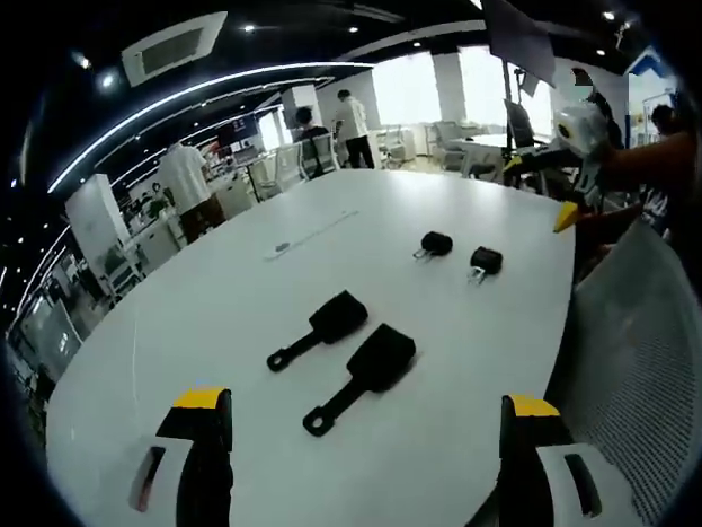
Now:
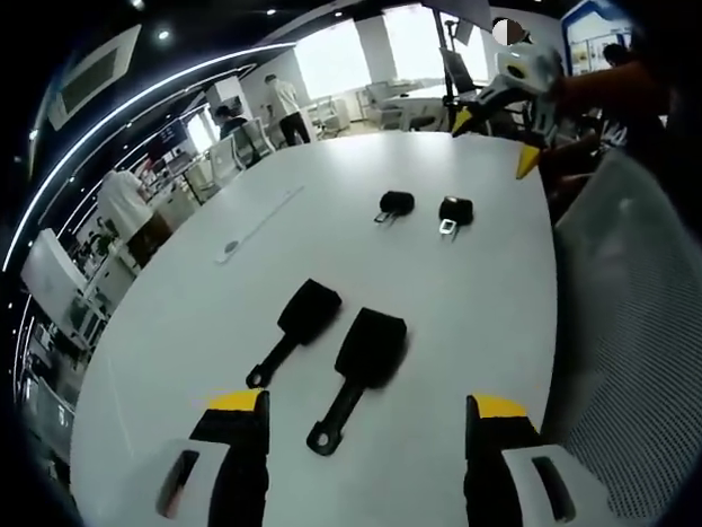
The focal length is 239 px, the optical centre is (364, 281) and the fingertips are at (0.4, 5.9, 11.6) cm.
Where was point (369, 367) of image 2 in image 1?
[375, 372]
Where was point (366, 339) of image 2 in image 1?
[378, 349]
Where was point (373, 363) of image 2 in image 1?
[380, 370]
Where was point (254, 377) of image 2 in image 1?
[275, 358]
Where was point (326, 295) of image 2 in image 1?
[356, 306]
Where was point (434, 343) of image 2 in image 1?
[438, 366]
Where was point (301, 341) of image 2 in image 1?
[324, 339]
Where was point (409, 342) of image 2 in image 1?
[416, 360]
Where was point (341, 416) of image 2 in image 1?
[340, 407]
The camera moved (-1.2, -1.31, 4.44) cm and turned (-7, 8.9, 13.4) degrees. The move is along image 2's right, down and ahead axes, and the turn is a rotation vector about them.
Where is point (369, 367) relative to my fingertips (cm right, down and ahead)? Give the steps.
Same point in image 1: (375, 372)
Lens distortion: small
Corrected for the turn = (375, 372) rotated by (7, -8.9, -13.4) degrees = (355, 339)
Shift in y = 339 - 367 = -28 px
Pixels from centre = 339 - 281 = 58 px
Depth = (focal length * move down - pixels from centre * move ahead) / shift = (239 * (-1.31) - 58 * 4.44) / (-28) = (-313.09 - 257.52) / (-28) = -570.61 / (-28) = 20.4 cm
Right of the camera ~ 0.4 cm
Down from the camera ~ 7.7 cm
From the fingertips = (right, down, depth) - fingertips = (0.4, 7.7, 20.4) - (0.4, 5.9, 11.6) = (0.0, 1.8, 8.8) cm
Would closing now pinch that exact spot? no
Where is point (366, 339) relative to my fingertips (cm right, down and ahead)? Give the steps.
Same point in image 1: (378, 349)
Lens distortion: too large to triangulate
Estimated depth ~ 22.3 cm
Right of the camera = (x - centre x) * depth / focal length = (366 - 364) * 22.3 / 239 = 0.2 cm
Down from the camera = (y - centre y) * depth / focal length = (339 - 281) * 22.3 / 239 = 5.4 cm
From the fingertips = (right, down, depth) - fingertips = (0.2, 5.4, 22.3) - (0.4, 5.9, 11.6) = (-0.2, -0.5, 10.7) cm
Would closing now pinch that exact spot? no
